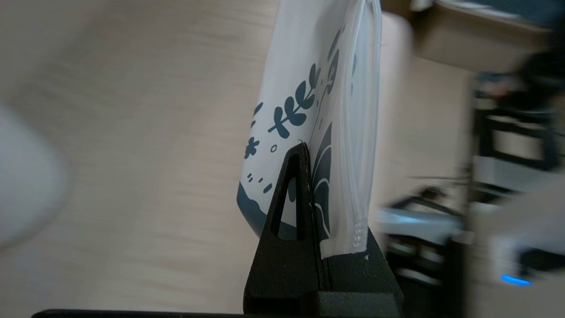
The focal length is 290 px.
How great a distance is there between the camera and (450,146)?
1305 mm

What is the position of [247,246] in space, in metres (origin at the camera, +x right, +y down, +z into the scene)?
(-0.028, 0.063, 0.221)

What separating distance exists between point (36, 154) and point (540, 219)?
45.9 cm

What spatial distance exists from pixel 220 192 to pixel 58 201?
0.411 feet

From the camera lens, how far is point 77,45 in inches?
12.27

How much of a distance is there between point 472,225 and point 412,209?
0.432 m

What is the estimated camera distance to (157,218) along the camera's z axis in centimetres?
22.6

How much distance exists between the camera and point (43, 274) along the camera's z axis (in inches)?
7.70

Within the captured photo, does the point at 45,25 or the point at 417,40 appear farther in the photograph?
the point at 417,40

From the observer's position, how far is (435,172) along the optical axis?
1226 mm

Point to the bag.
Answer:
(309,88)

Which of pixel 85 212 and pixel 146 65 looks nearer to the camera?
pixel 85 212

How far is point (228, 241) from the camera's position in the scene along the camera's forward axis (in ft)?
0.729

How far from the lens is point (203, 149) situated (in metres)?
0.262

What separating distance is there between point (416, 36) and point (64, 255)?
5.503 ft

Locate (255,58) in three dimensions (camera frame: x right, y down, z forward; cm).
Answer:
(-3.2, -12.1, 32.7)

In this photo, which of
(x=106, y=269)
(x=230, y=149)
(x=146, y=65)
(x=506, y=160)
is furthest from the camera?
(x=506, y=160)

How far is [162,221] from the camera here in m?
0.225
